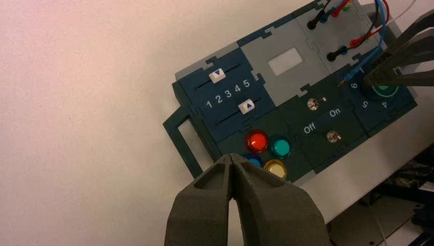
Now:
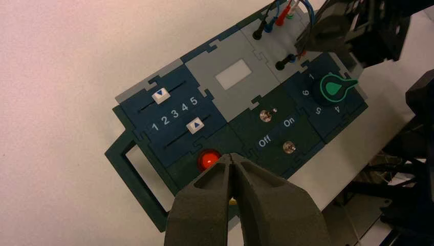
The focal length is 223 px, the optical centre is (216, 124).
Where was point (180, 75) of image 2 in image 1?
[234, 58]
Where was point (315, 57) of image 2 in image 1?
[367, 50]
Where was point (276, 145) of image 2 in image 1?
[320, 133]
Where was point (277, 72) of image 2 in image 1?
[328, 63]
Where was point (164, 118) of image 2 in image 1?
[218, 97]
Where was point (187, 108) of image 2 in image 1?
[239, 89]
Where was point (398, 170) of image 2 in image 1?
[428, 179]
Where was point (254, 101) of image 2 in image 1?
[302, 89]
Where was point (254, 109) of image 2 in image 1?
[302, 96]
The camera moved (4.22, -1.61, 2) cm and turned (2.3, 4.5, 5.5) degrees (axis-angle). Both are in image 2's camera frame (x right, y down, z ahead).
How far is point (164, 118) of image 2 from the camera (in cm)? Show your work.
Same point in image 1: (218, 97)
Lens distortion: small
With the camera's turn undone = (218, 97) rotated by (-2.3, -4.5, -5.5) degrees = (198, 107)
Disparity in x = 198 - 164 = 34 px
Pixels from centre = 198 - 216 = -18 px
Depth = (focal length * move right - pixels from centre * move ahead) / disparity = (223 * 4.22 - (-18) * 2) / 34 = (941.06 - (-36)) / 34 = 977.06 / 34 = 28.7 cm
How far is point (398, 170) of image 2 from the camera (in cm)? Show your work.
Same point in image 1: (428, 179)
Lens distortion: small
With the camera's turn undone = (428, 179) rotated by (-2.3, -4.5, -5.5) degrees = (403, 166)
Disparity in x = 403 - 398 = 5 px, too small to triangulate
Estimated depth ~ 122.0 cm
